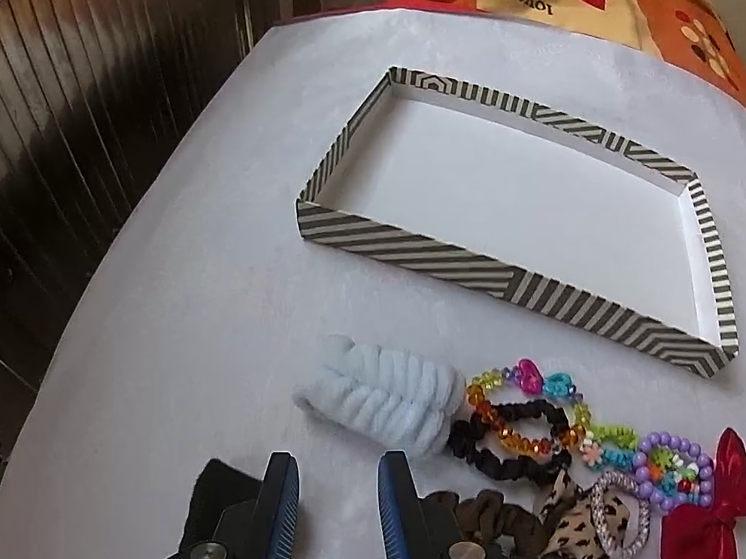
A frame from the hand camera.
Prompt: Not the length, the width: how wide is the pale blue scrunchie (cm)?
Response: 4.5

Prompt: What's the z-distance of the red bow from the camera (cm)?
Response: 18.8

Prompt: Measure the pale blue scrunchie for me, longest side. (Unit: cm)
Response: 7.0

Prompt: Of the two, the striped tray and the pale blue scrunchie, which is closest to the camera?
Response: pale blue scrunchie

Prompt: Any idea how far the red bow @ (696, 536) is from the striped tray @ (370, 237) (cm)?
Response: 27.6

